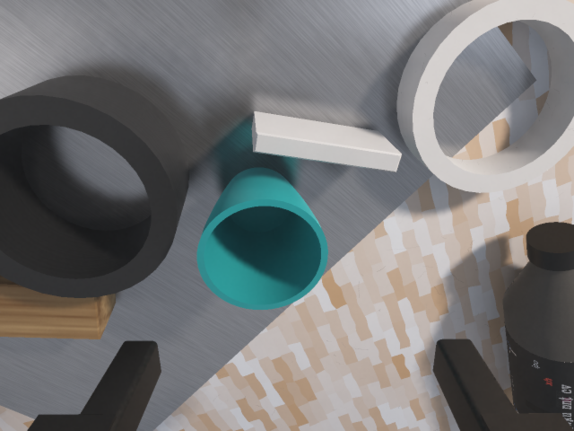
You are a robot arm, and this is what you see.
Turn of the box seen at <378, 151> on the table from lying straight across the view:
10°
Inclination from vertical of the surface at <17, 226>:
0°
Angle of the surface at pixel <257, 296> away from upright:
4°
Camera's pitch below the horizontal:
62°
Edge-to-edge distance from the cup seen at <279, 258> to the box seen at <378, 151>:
0.014 metres
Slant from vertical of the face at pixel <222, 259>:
8°
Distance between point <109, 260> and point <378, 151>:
0.146 metres
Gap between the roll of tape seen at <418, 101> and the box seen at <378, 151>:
0.012 metres
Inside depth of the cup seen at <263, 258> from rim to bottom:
0.056 metres
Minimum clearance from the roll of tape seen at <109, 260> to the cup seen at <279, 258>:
0.012 metres
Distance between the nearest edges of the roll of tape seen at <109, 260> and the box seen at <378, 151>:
0.038 metres
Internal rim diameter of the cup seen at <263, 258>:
0.053 metres
